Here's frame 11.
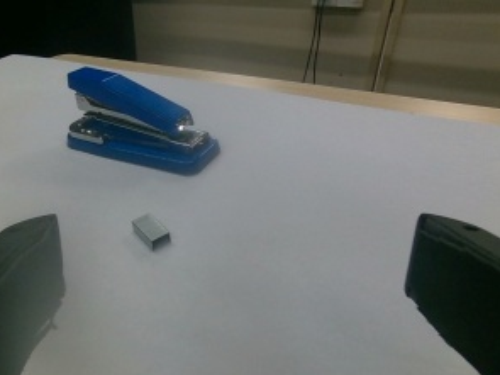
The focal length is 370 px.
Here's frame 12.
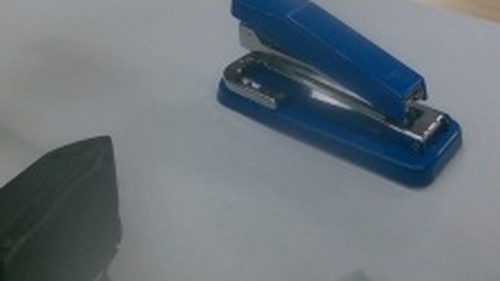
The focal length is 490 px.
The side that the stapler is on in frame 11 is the left.
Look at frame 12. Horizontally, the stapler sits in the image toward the right.
